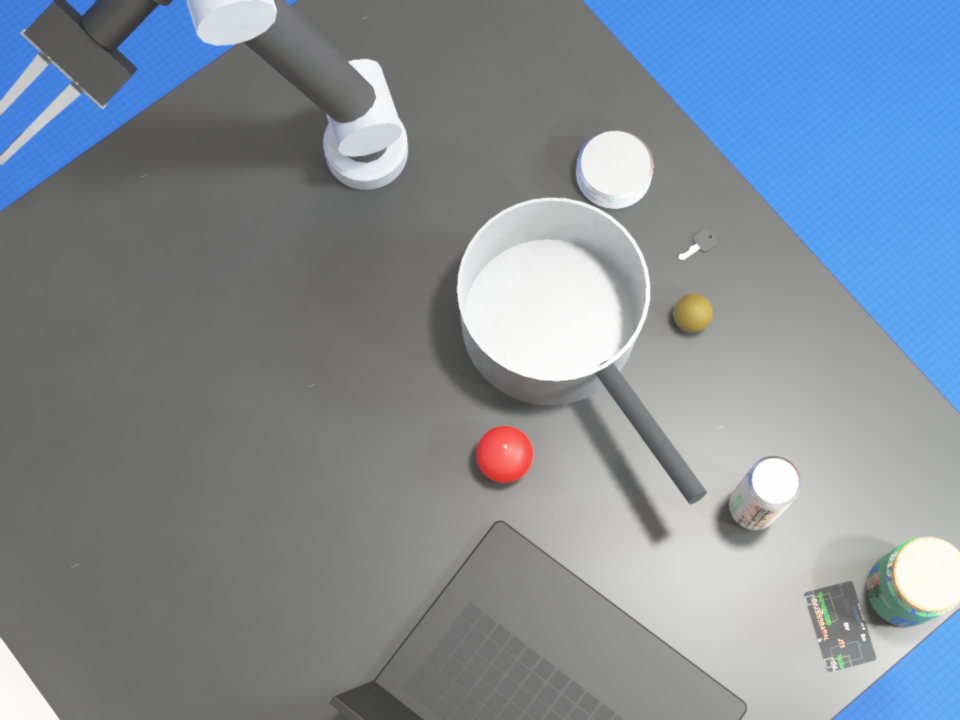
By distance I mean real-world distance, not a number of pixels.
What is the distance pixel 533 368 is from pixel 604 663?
32.8 cm

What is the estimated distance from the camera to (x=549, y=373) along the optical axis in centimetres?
178.0

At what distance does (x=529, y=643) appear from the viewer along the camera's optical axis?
1.69m

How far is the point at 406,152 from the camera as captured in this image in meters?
1.83

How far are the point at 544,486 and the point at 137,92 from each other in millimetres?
1460

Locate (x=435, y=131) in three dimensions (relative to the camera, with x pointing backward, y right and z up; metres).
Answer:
(-1.863, -0.051, 0.262)

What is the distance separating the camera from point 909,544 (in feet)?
5.32

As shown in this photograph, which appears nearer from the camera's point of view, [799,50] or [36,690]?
[36,690]

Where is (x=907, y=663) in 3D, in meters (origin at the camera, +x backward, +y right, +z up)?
(-2.615, 0.687, -0.488)

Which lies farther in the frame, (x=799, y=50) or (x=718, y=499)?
(x=799, y=50)

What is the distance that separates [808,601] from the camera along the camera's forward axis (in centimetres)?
171.5

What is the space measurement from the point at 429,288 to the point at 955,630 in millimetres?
1272

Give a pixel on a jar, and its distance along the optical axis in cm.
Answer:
(915, 582), 160.9 cm

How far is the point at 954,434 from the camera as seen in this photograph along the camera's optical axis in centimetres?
176.6

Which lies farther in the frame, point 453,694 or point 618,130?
point 618,130

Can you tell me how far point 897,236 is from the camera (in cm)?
281.6

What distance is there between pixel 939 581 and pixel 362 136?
74.4cm

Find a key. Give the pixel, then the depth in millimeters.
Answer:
[701, 243], 1822 millimeters

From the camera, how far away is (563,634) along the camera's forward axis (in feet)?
5.56
